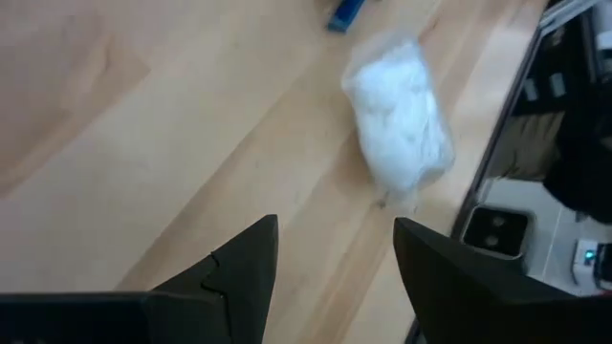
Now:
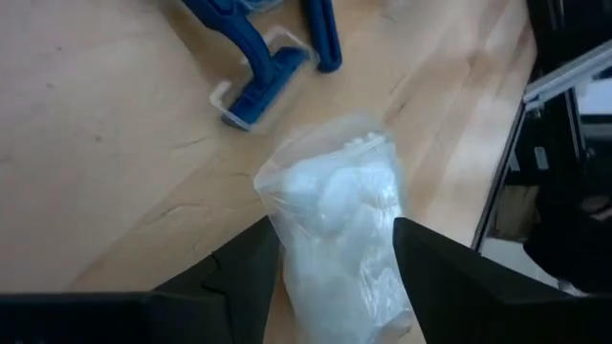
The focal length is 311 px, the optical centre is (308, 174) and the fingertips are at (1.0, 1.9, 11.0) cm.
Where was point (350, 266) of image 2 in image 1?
[400, 131]
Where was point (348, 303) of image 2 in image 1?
[402, 152]
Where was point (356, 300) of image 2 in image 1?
[407, 151]
